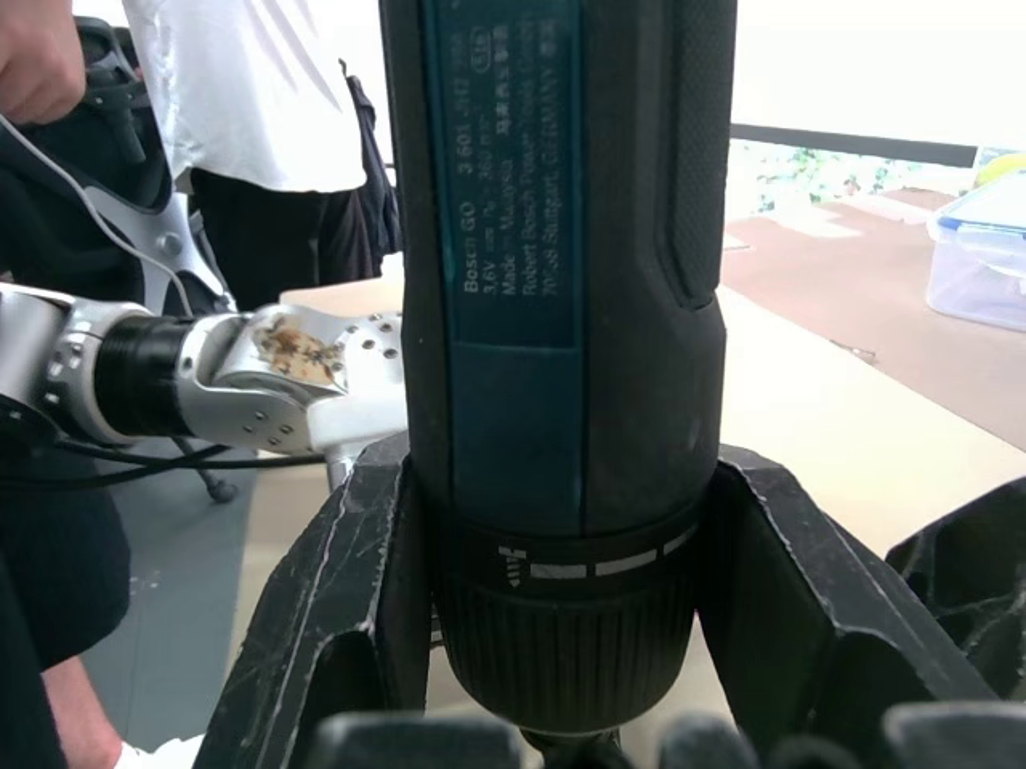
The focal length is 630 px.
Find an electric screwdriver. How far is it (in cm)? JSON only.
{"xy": [565, 124], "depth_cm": 5.7}
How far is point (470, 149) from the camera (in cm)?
5.9
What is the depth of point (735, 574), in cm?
7.5
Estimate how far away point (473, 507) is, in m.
0.07
